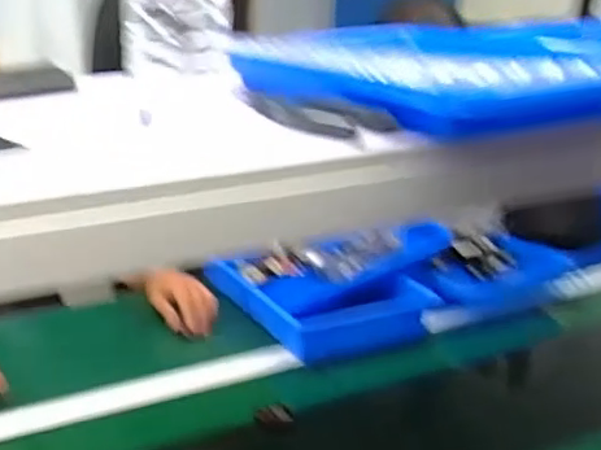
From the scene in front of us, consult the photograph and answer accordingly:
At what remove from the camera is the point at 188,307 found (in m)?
1.100

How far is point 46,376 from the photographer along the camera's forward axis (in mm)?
1352

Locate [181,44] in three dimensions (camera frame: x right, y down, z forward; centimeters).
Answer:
(-8.0, -11.7, 49.2)

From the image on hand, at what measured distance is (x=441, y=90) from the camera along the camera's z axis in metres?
0.517

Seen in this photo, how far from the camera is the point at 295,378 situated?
4.049ft

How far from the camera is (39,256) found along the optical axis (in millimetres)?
1329

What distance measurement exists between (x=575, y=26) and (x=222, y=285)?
0.585m

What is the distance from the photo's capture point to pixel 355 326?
1.175 m

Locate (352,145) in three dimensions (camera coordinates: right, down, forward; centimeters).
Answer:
(3.1, -5.1, 51.0)

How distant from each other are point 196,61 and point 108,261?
90.5cm

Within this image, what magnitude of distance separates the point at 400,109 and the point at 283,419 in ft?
1.597

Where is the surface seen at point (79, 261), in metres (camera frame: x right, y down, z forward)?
(-0.414, 0.068, 1.336)

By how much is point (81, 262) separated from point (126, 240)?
97mm

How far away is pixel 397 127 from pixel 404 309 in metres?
0.663

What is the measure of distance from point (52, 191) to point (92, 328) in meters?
0.988

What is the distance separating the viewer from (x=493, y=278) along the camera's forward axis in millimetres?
1271

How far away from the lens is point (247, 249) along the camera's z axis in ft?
4.228

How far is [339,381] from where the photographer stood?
1234 millimetres
